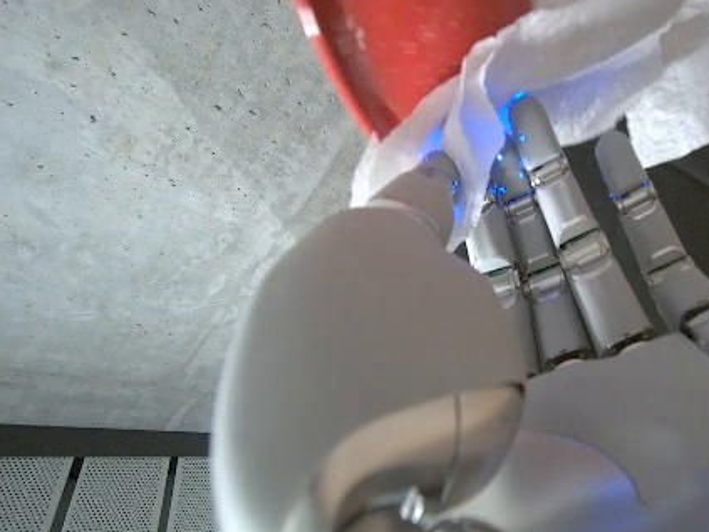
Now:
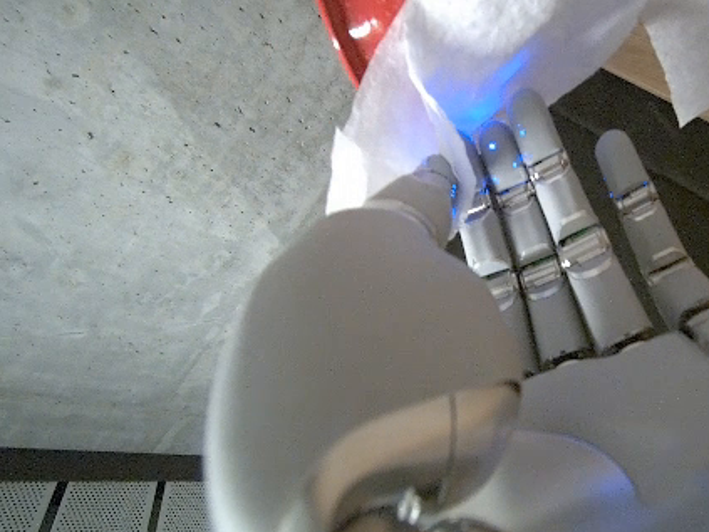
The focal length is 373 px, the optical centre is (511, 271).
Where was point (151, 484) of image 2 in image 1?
[164, 459]
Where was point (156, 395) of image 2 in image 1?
[166, 374]
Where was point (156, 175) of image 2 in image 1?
[159, 158]
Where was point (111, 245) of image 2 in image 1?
[117, 229]
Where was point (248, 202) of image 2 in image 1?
[251, 185]
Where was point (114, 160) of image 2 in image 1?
[117, 143]
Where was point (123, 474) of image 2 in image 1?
[136, 449]
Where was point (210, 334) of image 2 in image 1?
[216, 316]
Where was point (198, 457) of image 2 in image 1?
[208, 434]
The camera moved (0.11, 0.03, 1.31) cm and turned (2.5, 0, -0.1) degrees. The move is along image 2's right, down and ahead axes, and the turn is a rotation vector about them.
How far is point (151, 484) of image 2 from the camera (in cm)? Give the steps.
Match in image 1: (164, 459)
Lens distortion: small, but non-square pixels can throw off triangulation
Estimated depth ≈ 107.5 cm
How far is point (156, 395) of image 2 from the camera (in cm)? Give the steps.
Match in image 1: (166, 374)
Lens distortion: small, but non-square pixels can throw off triangulation
Estimated depth ≈ 101.0 cm
